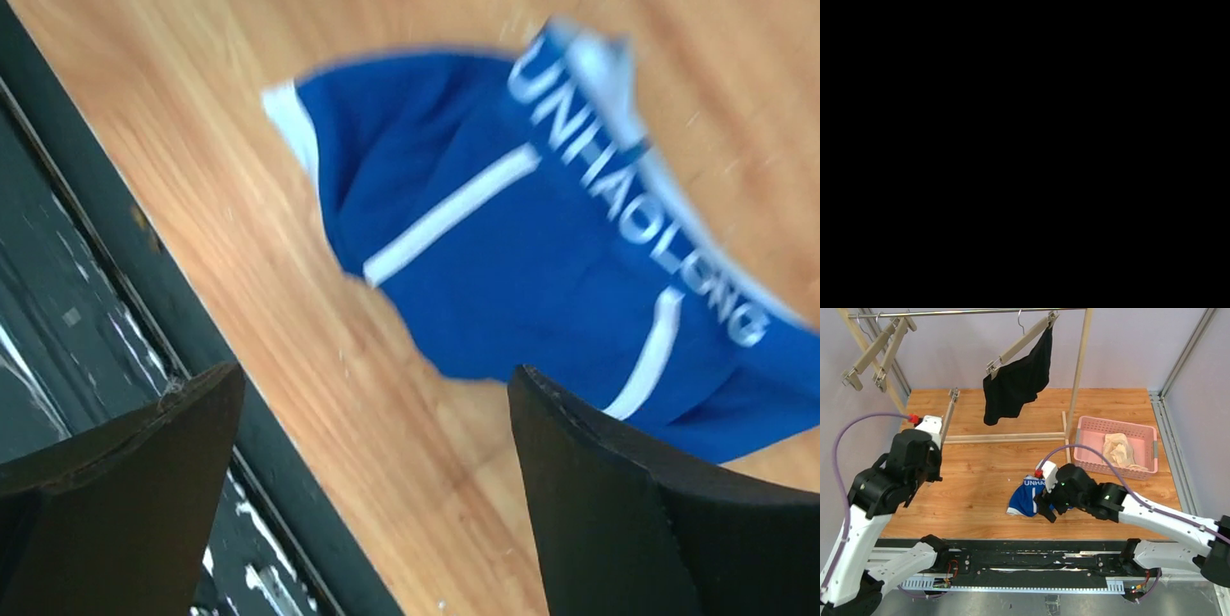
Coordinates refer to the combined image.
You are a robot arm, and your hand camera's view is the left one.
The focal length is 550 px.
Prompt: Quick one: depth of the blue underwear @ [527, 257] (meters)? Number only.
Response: 0.226

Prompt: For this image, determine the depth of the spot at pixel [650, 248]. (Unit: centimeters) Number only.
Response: 23.4

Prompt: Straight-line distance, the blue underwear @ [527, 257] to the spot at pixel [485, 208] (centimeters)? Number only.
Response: 2.6

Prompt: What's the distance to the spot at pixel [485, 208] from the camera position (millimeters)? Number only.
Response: 223

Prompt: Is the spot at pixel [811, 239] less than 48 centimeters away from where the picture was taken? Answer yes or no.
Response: yes

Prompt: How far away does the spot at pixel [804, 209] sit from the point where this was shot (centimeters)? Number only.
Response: 26.6

